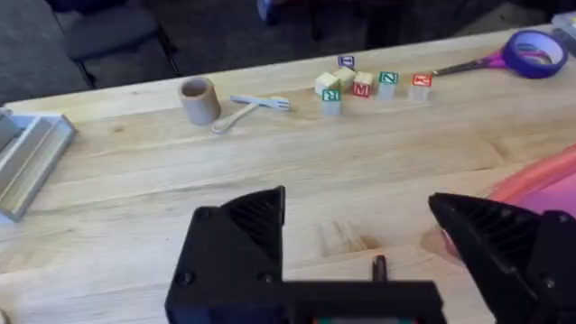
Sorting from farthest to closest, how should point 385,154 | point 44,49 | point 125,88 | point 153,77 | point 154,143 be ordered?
point 44,49 > point 153,77 > point 125,88 > point 154,143 > point 385,154

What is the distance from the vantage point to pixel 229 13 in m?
2.54

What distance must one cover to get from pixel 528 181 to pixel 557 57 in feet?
1.24

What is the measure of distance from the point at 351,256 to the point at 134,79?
6.845 feet

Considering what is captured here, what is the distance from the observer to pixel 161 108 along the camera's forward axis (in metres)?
0.60

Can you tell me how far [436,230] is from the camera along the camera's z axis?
41.8 centimetres

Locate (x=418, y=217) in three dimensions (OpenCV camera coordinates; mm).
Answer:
(171, 72, 431)

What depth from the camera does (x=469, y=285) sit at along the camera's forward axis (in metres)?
0.38

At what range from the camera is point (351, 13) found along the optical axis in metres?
2.40

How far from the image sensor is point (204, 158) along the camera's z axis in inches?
20.46

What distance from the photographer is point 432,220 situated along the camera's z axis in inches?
16.75

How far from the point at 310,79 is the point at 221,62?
1677 millimetres

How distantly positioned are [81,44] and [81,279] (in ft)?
5.19

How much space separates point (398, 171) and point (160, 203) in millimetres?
348

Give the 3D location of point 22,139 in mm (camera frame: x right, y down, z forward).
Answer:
(-421, -36, 518)

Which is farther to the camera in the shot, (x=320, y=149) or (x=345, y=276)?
(x=320, y=149)

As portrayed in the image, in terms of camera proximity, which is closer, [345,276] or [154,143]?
[345,276]

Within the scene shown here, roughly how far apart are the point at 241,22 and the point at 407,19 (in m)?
1.19

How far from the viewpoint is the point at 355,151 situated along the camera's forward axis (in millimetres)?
505

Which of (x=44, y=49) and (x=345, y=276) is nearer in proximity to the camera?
(x=345, y=276)

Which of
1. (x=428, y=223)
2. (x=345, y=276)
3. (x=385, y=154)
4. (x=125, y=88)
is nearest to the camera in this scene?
(x=345, y=276)

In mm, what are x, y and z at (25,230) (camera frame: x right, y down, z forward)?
(-375, 98, 465)

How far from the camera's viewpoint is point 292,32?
2.32m
